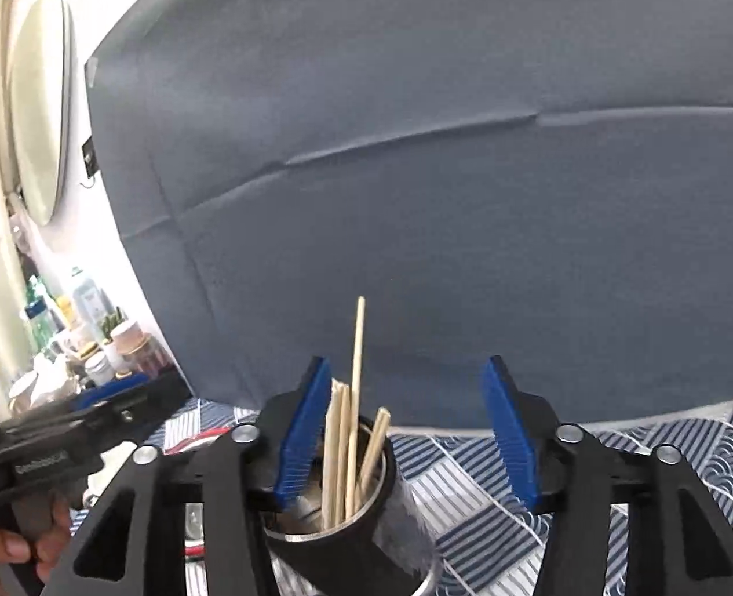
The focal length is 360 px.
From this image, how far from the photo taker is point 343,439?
0.22 meters

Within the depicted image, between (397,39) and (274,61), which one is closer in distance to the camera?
(397,39)

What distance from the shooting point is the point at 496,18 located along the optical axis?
0.585 feet

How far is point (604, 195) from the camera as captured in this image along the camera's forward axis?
207 millimetres

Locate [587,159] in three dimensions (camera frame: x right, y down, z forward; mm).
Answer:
(154, -96, 201)

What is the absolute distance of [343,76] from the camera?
23.9 centimetres

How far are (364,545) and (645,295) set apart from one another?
27.4cm

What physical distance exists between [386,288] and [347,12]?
24.0 cm

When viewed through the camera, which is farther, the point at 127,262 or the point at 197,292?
the point at 127,262

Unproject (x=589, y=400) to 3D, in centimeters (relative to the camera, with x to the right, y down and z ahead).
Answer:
(21.8, 10.6, 29.5)

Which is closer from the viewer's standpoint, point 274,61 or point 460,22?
point 460,22

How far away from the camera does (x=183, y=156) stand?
1.108 ft

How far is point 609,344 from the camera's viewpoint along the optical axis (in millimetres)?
259

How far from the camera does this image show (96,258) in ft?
1.79

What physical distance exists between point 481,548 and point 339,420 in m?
0.18

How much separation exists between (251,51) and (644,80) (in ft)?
1.06

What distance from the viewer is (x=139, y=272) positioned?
488 millimetres
